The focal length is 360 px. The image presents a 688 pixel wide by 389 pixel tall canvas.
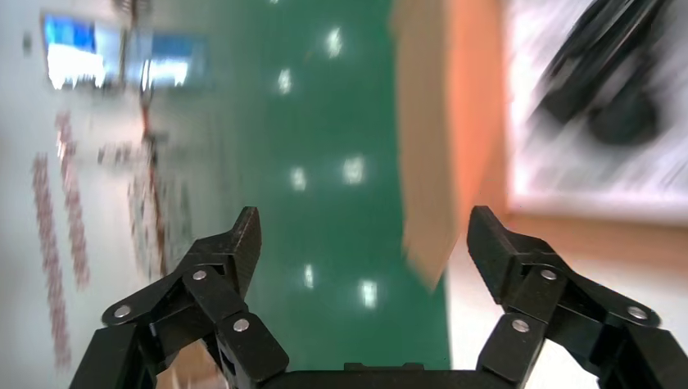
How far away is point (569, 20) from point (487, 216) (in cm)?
15.9

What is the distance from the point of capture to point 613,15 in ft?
0.648

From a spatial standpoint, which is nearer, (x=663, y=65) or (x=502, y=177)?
(x=663, y=65)

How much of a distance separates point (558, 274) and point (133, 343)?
0.119 meters

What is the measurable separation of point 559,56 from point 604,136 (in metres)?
0.057

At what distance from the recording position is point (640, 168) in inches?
7.95

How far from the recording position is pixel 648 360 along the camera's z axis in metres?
0.080

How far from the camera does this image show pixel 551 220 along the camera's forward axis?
0.249 m

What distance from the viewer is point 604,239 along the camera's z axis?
0.225 meters

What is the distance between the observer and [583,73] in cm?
21.4

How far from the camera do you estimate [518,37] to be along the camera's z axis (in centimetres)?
24.7

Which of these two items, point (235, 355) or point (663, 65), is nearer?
point (235, 355)

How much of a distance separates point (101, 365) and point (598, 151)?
0.852 feet

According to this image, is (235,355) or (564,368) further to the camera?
(564,368)

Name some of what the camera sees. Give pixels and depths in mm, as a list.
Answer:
- box wall [476,119]: 255 mm

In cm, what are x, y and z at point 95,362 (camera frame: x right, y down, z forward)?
(-5.6, 3.8, 7.9)

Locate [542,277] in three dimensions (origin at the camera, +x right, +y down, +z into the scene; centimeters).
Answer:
(5.9, 2.5, 10.6)

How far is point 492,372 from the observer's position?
7.3 cm
